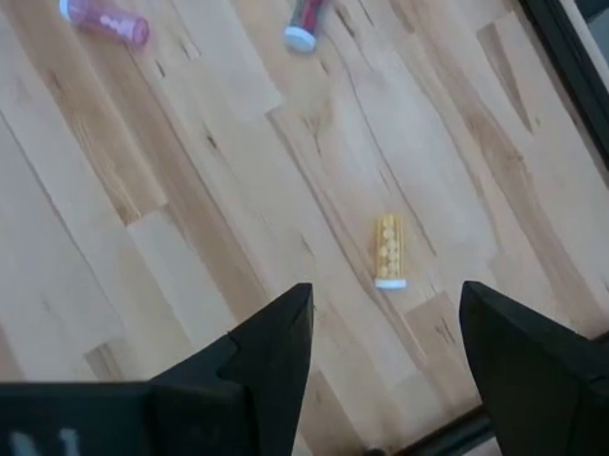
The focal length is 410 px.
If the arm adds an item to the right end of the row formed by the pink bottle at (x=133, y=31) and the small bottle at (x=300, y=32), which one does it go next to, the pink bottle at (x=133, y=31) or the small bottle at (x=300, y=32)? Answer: the small bottle
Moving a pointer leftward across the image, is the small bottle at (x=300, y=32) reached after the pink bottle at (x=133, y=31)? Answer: no
